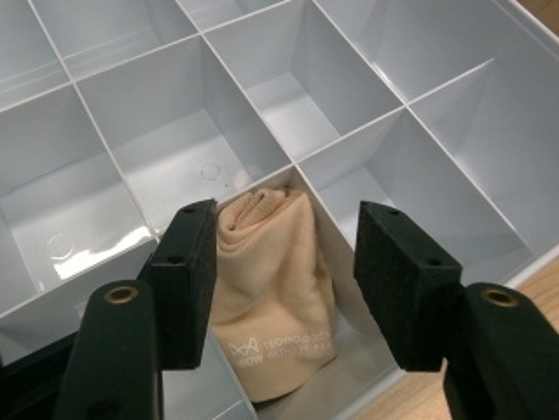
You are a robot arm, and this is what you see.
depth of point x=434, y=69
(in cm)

Approx. 22.3cm.

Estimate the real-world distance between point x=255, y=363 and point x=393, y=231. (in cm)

Approx. 9.4cm.

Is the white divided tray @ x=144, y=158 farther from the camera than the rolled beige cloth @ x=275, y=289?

Yes.

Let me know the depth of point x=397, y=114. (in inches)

Approx. 6.9in.

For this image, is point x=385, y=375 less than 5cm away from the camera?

No.

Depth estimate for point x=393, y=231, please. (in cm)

Approx. 8.6cm.

